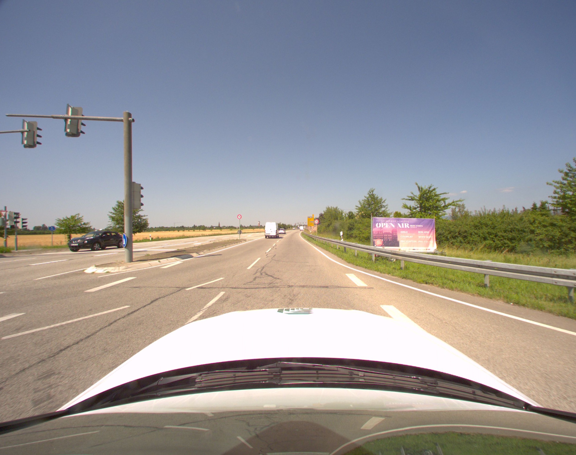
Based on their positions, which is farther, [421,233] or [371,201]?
[371,201]

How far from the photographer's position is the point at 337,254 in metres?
12.4

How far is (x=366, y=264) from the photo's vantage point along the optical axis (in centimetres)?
847

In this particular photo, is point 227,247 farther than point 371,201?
No

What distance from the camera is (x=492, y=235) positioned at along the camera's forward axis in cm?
1474

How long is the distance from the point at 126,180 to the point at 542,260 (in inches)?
706

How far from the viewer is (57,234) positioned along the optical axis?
33.4 metres

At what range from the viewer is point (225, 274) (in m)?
7.28

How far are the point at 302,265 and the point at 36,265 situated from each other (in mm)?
11754

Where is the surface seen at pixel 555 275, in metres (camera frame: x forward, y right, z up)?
(4.07, 4.97, -0.92)

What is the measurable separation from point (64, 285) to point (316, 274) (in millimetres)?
7159

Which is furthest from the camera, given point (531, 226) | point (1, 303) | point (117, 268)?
point (531, 226)

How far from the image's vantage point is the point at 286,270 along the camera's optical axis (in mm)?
7881

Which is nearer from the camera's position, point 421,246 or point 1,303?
point 1,303

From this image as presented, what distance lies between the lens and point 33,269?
8.46m

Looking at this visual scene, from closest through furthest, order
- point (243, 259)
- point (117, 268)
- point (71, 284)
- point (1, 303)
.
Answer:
point (1, 303)
point (71, 284)
point (117, 268)
point (243, 259)

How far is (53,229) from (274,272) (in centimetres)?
3624

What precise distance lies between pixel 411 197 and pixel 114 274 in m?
22.7

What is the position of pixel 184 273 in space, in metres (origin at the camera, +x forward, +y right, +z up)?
(7.57, -3.78, -1.63)

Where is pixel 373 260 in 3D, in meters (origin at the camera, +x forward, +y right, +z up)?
(9.41, 3.54, -1.47)

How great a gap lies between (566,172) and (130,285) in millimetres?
23461

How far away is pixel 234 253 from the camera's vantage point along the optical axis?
1366cm

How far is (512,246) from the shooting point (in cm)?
1354
